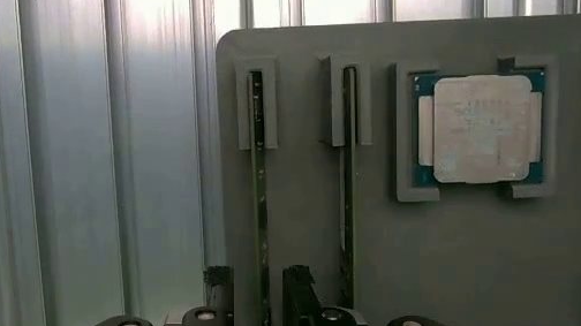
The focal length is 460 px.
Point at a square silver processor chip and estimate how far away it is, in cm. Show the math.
Location: (482, 115)
Opposite edges: (483, 75), (483, 182)
Apparent size = 182 - 75 = 107 px
Real size ~ 4.3 cm
Distance = focal length * real size / apparent size = 460 * 4.3 / 107 = 18.5 cm
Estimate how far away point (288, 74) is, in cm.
19.5
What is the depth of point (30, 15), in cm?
20.5
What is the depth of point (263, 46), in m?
0.20
